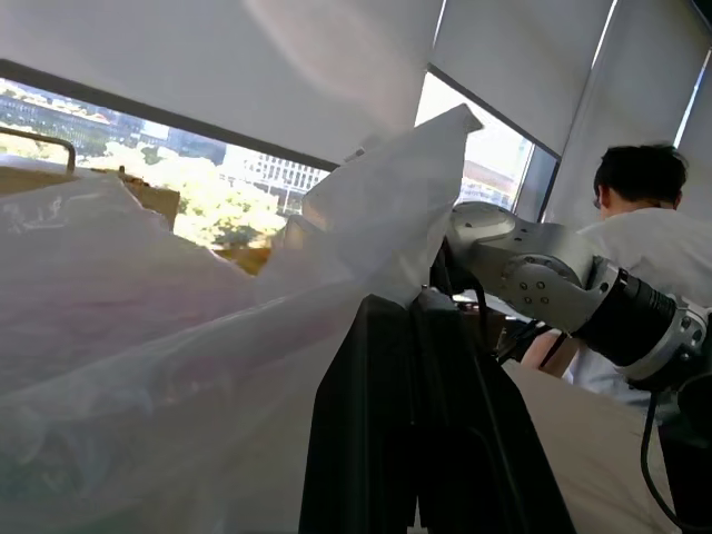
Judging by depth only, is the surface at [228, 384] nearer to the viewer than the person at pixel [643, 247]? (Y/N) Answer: Y.
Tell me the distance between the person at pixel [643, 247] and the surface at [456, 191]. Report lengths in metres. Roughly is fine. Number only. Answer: 1.04
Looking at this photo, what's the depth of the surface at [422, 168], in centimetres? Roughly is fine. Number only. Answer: 11
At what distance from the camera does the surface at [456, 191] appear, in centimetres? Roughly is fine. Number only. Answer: 11
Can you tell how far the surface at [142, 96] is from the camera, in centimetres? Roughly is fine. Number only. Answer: 91
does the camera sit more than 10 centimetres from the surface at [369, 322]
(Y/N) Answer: N.
